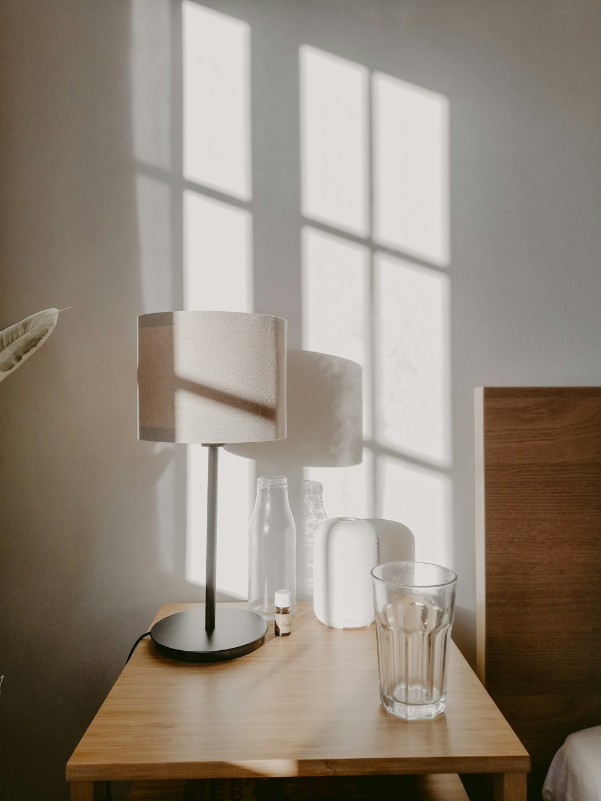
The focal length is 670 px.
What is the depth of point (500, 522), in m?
0.862
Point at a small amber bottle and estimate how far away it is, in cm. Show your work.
Position in the image: (283, 613)
Opposite edges: (283, 589), (283, 636)
Size in pixels = 636 − 589 = 47 px
True size ≈ 5.6 cm
Distance from the camera = focal length × true size ÷ size in pixels = 670 × 5.6 ÷ 47 = 79.8 cm
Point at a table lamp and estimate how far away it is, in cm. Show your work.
Position in the image: (213, 415)
Opposite edges: (210, 660), (213, 312)
Size in pixels = √((213 − 210)² + (660 − 312)²) = 348 px
True size ≈ 37.4 cm
Distance from the camera = focal length × true size ÷ size in pixels = 670 × 37.4 ÷ 348 = 72.0 cm
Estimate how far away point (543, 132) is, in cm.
93.7
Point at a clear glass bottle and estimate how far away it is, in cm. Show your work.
Position in the image: (271, 546)
Opposite edges: (269, 620), (274, 476)
Size in pixels = √((274 − 269)² + (620 − 476)²) = 144 px
True size ≈ 18.7 cm
Distance from the camera = focal length × true size ÷ size in pixels = 670 × 18.7 ÷ 144 = 87.0 cm
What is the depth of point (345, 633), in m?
0.812
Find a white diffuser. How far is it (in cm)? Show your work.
Position in the image: (345, 572)
Opposite edges: (342, 628), (346, 517)
Size in pixels = √((346 − 342)² + (628 − 517)²) = 111 px
True size ≈ 13.5 cm
Distance from the camera = focal length × true size ÷ size in pixels = 670 × 13.5 ÷ 111 = 81.5 cm
